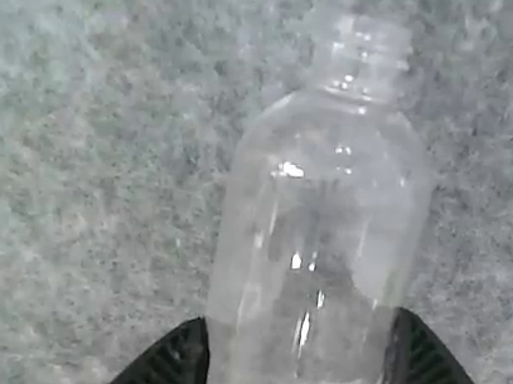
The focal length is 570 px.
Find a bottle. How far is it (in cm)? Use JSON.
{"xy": [330, 186], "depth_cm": 12.8}
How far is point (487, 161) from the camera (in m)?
0.141
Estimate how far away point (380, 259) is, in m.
0.136
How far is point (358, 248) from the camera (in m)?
0.134
